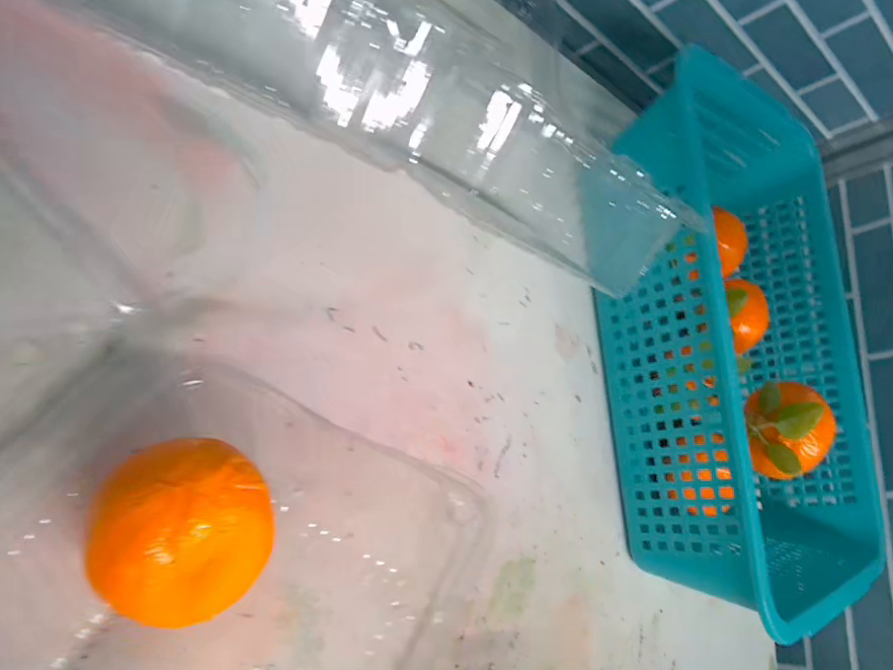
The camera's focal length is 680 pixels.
<question>To slide the container seen at x=693, y=525 away from the centre of the photo, which side of it should you push on, right or left?
A: left
B: right</question>
<answer>A: left</answer>
<question>To reach the container seen at x=693, y=525 from the image centre, should the gripper move away from or towards the image's right edge?
A: towards
B: away from</question>
<answer>A: towards</answer>
